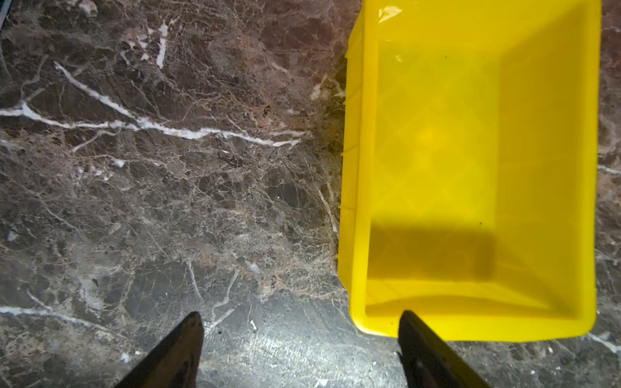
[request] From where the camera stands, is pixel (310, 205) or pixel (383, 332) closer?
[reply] pixel (383, 332)
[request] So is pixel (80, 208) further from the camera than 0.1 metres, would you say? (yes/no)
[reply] yes
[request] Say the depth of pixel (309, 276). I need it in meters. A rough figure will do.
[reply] about 0.23 metres
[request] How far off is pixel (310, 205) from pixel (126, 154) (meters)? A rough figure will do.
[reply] about 0.17 metres
